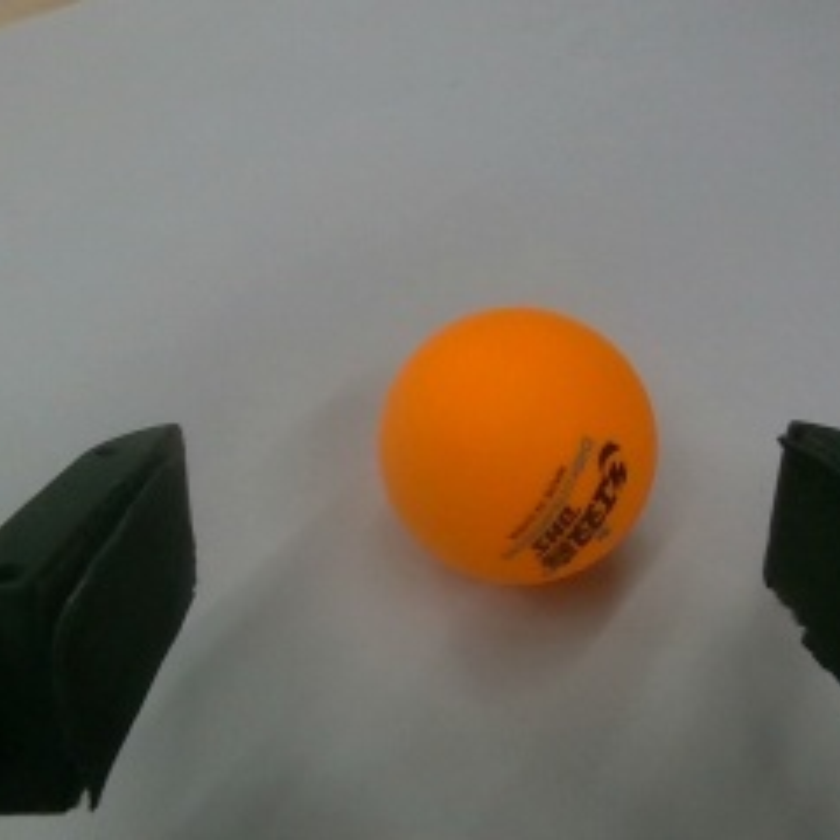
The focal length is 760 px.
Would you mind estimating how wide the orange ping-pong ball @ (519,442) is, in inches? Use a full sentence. The true width of the orange ping-pong ball @ (519,442) is 1.4 inches.
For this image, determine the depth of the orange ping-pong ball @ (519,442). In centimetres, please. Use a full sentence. The orange ping-pong ball @ (519,442) appears at a camera distance of 9.4 centimetres.
